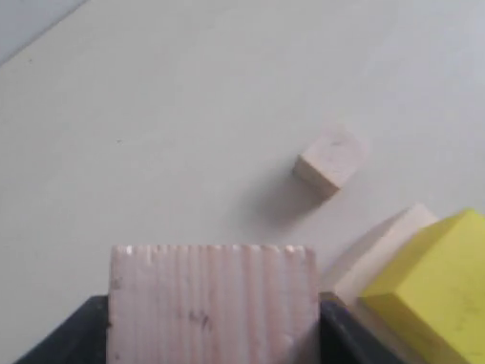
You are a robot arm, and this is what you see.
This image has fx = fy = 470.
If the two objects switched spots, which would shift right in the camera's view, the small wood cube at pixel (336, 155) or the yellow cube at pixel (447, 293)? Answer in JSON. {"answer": "the small wood cube"}
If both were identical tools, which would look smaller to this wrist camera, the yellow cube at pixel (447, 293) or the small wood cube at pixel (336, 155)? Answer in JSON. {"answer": "the small wood cube"}
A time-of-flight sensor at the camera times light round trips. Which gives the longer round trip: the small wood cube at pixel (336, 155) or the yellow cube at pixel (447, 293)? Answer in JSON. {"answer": "the small wood cube"}
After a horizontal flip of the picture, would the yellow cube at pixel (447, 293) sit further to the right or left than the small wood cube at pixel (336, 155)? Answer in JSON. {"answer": "left"}
